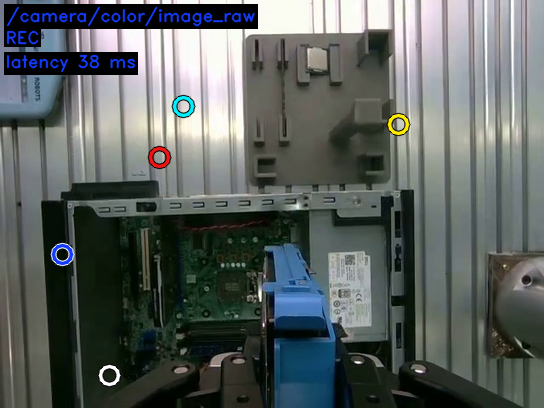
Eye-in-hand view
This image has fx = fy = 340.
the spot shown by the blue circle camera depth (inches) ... 12.7
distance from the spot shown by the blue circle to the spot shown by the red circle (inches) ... 8.3
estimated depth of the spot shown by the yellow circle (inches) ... 19.5
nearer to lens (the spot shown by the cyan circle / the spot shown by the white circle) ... spot shown by the white circle
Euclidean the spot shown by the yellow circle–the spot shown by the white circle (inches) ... 20.4
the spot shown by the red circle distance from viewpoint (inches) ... 19.3
